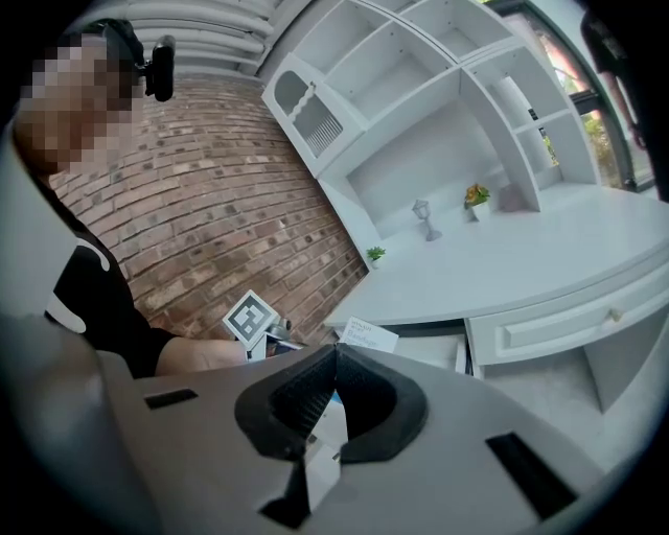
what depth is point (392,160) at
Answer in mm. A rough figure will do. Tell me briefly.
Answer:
Somewhere near 708 mm.
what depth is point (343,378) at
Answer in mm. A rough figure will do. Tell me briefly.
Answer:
Somewhere near 90 mm.
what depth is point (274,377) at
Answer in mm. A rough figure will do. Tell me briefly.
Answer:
Somewhere near 61 mm.
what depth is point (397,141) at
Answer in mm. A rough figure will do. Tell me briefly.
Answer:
Somewhere near 648 mm.
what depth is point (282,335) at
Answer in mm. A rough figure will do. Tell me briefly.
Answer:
Somewhere near 219 mm.
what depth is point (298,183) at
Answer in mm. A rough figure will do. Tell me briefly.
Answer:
Somewhere near 769 mm.
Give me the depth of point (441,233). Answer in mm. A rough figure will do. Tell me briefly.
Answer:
I'd estimate 633 mm.
